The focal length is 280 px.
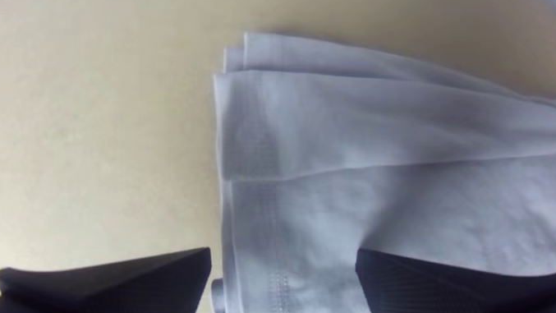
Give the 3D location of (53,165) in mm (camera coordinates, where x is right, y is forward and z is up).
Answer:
(-132, 129, -2)

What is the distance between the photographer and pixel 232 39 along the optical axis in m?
0.15

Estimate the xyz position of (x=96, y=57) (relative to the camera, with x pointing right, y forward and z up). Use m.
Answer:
(-0.113, 0.144, 0.065)

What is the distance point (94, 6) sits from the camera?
15.2cm

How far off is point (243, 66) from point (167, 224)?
0.09 metres

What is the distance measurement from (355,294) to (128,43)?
18.2cm

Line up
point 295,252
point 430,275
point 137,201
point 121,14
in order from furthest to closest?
point 121,14 > point 137,201 > point 295,252 > point 430,275

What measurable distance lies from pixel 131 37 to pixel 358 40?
13.7cm

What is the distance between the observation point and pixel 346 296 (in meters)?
0.10

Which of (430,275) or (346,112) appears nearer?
(430,275)

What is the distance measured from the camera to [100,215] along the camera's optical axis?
12.6 cm

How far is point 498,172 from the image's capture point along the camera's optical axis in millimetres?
129

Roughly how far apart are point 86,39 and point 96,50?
0.056 ft

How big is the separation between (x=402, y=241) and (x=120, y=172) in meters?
0.14

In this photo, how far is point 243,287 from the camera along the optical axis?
10.5 centimetres

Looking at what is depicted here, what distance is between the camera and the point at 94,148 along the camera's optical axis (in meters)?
0.13

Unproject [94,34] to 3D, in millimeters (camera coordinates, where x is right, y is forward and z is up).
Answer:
(-122, 147, 85)

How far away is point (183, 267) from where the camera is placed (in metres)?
0.08

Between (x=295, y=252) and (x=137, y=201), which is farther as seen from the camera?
(x=137, y=201)

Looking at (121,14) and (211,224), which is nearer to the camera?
(211,224)

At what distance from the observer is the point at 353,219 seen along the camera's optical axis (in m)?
0.11

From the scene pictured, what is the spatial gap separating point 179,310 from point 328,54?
5.05 inches

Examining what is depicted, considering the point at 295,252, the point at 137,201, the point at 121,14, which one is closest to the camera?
the point at 295,252
